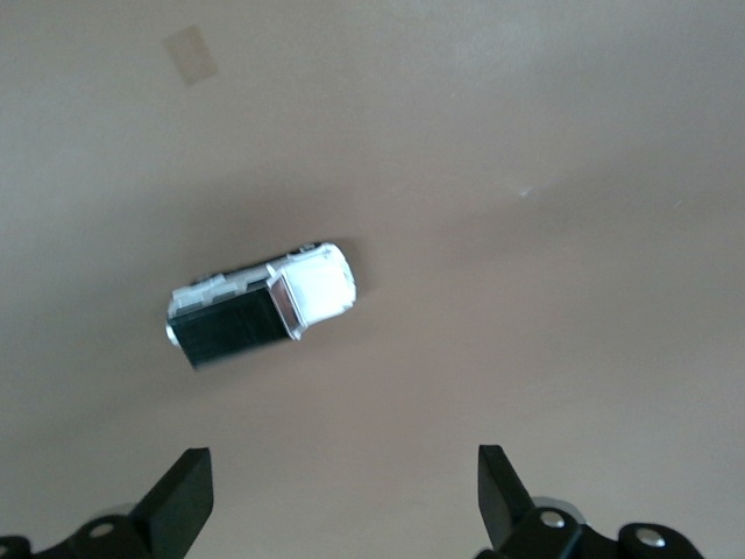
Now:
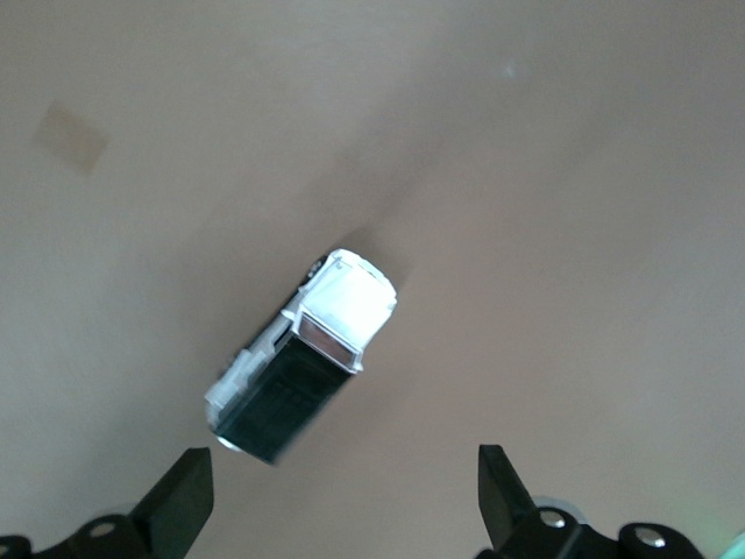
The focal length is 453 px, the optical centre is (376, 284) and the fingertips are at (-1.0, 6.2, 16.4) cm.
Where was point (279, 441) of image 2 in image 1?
[211, 354]
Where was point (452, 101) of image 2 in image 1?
[472, 190]
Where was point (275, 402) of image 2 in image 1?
[225, 325]
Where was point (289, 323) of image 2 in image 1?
[267, 275]
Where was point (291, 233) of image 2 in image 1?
[306, 212]
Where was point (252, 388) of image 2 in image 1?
[213, 306]
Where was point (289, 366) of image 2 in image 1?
[249, 306]
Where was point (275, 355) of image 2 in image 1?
[244, 293]
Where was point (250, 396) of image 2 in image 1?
[209, 311]
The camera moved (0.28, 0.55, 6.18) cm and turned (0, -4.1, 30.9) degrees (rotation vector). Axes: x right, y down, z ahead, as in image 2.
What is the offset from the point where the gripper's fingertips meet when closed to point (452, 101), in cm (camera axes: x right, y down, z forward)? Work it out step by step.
In image 1: (472, 190)
Lens distortion: small
With the camera's turn undone = (472, 190) rotated by (0, 4.1, -30.9) degrees = (442, 144)
Parallax in y = 144 - 101 = 43 px
Pixels from centre = 144 - 284 = -140 px
Depth = (focal length × move down - pixels from centre × move ahead) / parallax = (453 × 0.55 - (-140) × 6.18) / 43 = (249.15 - (-865.2)) / 43 = 1114.35 / 43 = 25.9 cm
Right of the camera = (x - centre x) × depth / focal length = (452 - 376) × 25.9 / 453 = 4.3 cm
Down from the camera = (y - centre y) × depth / focal length = (101 - 284) × 25.9 / 453 = -10.5 cm
Offset = (right, down, depth) - fingertips = (4.3, -10.5, 25.9) - (-1.0, 6.2, 16.4) = (5.3, -16.7, 9.5) cm
If I closed now, would that point be between the fingertips? no
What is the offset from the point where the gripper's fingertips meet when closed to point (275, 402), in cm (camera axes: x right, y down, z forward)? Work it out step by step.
In image 1: (225, 325)
Lens distortion: small
With the camera's turn undone = (225, 325) rotated by (0, 4.1, -30.9) degrees = (300, 386)
Parallax in x = 300 - 275 = 25 px
Pixels from centre = 300 - 376 = -76 px
Depth = (focal length × move right - pixels from centre × move ahead) / parallax = (453 × 0.28 - (-76) × 6.18) / 25 = (126.84 - (-469.68)) / 25 = 596.52 / 25 = 23.9 cm
Right of the camera = (x - centre x) × depth / focal length = (275 - 376) × 23.9 / 453 = -5.3 cm
Down from the camera = (y - centre y) × depth / focal length = (402 - 284) × 23.9 / 453 = 6.2 cm
Offset = (right, down, depth) - fingertips = (-5.3, 6.2, 23.9) - (-1.0, 6.2, 16.4) = (-4.3, 0.0, 7.5) cm
If I closed now, would that point be between the fingertips? no
